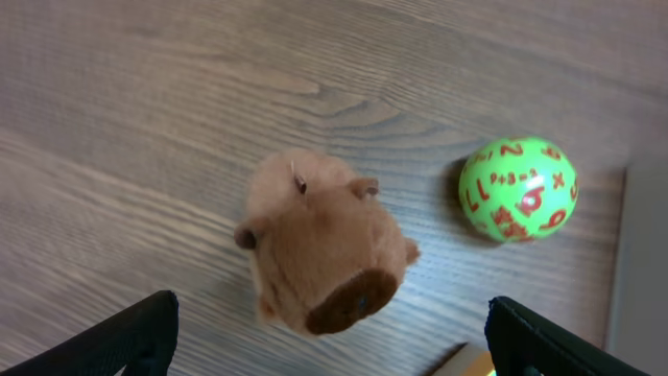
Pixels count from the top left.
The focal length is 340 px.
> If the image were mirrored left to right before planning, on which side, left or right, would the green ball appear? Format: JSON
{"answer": "left"}
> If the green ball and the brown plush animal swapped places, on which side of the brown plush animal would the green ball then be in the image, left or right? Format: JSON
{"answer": "left"}
